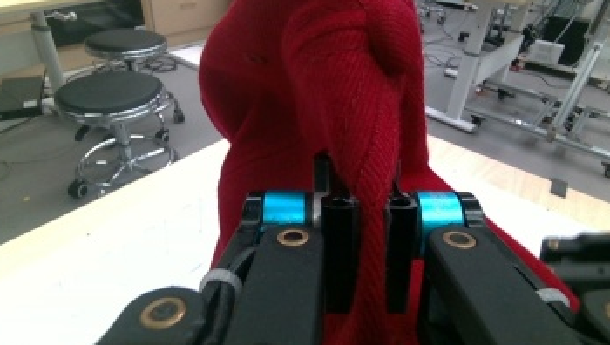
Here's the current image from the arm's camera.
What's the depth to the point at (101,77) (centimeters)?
Roughly 129.0 centimetres from the viewpoint.

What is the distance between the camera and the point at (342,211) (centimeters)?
About 8.2 centimetres.

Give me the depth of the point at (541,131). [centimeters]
191.2 centimetres or so.

